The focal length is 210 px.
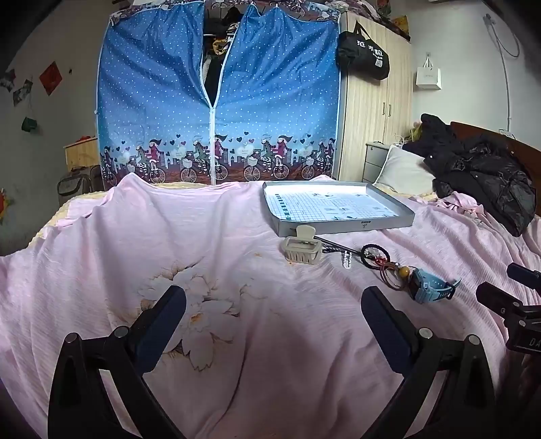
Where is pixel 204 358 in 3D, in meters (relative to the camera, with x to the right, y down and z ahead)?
(-0.056, 0.107, 0.139)

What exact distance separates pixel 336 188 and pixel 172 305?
0.61 m

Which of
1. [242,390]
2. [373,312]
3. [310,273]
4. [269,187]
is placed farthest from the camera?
[269,187]

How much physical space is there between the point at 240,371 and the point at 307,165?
122.6 centimetres

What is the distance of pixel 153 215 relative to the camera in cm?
37.3

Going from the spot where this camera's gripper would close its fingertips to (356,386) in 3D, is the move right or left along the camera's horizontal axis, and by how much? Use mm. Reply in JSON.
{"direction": "right", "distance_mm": 73}

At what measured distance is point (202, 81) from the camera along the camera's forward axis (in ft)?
2.90

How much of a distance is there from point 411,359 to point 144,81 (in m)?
1.37

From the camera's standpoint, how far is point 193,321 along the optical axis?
0.546 ft

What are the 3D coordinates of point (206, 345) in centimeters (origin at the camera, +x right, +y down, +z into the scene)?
(-5.5, 10.0, 14.9)

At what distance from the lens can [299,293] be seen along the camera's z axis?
23.8cm

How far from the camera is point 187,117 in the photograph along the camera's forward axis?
3.079 feet

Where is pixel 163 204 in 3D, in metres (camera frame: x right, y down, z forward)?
(-0.266, -0.057, 0.458)

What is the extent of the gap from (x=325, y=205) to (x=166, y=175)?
0.95 m

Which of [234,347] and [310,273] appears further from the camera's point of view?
[310,273]

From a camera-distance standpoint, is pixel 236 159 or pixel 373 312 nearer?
pixel 373 312

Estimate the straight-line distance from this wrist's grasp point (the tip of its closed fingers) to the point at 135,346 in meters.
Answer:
0.09

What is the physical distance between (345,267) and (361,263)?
38mm

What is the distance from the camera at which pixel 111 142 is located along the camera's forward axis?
0.88m

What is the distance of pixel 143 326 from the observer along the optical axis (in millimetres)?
65

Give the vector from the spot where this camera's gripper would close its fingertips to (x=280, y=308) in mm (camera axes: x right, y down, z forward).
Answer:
(9, 47, 70)

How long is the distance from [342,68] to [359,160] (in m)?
0.67

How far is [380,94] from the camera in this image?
3.673 ft

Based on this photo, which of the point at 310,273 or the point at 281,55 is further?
the point at 281,55

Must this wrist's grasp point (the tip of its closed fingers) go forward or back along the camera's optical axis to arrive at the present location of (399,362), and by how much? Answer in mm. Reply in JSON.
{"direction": "back", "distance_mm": 74}

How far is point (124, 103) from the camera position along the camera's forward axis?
0.80m

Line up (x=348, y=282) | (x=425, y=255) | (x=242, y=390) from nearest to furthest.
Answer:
1. (x=242, y=390)
2. (x=348, y=282)
3. (x=425, y=255)
